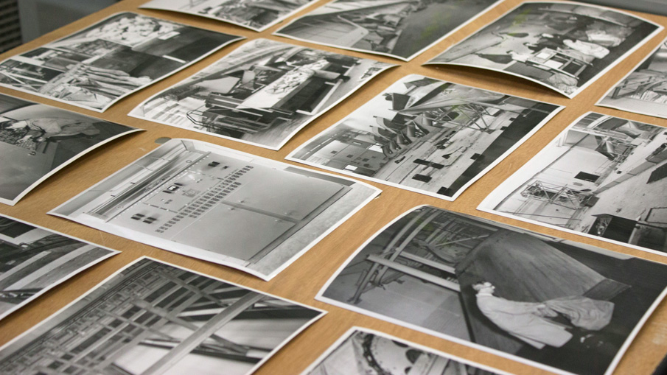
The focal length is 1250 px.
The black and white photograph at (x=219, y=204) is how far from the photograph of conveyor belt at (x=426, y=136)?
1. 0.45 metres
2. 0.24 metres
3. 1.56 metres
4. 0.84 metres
2
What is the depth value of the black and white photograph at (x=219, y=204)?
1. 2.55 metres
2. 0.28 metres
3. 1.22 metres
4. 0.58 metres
3
